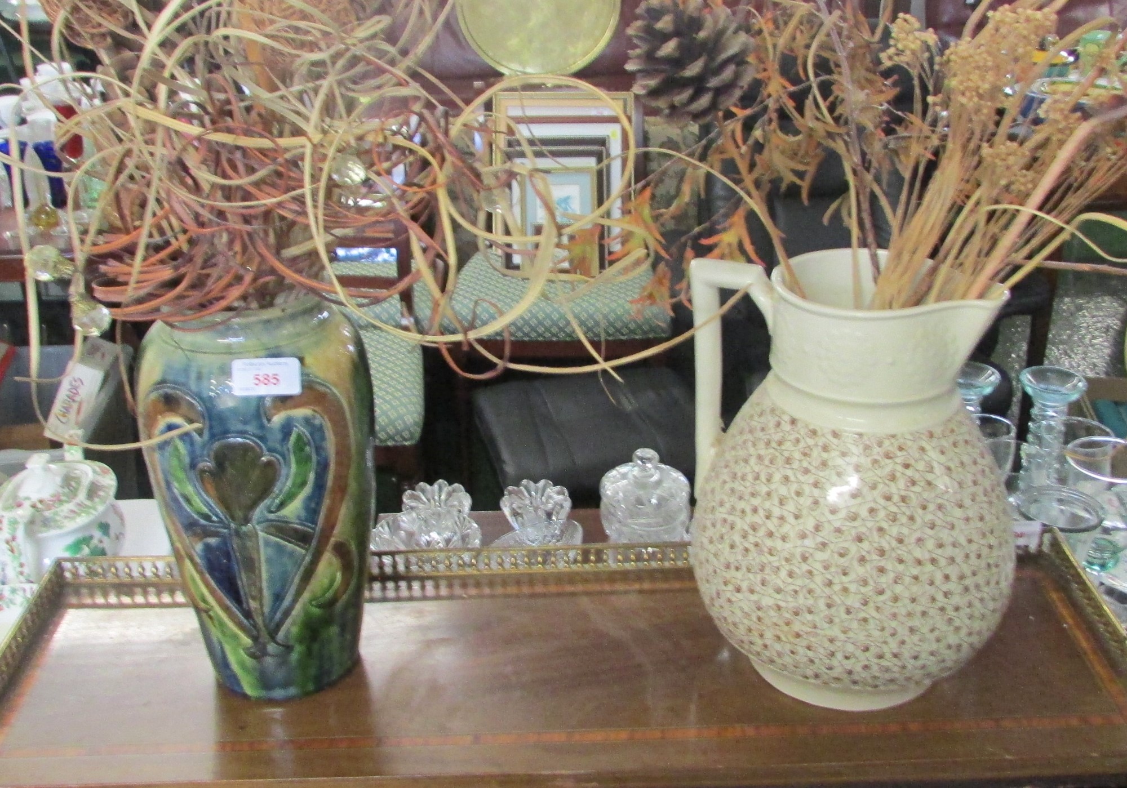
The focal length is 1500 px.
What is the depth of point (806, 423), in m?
0.99
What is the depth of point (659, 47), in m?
0.89
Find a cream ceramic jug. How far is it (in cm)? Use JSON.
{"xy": [848, 489], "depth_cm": 96.5}
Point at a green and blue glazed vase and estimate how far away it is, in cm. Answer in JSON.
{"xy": [265, 489], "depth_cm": 99.2}
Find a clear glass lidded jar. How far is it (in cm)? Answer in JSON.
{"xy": [644, 501], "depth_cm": 131.5}
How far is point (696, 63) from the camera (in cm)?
89.1
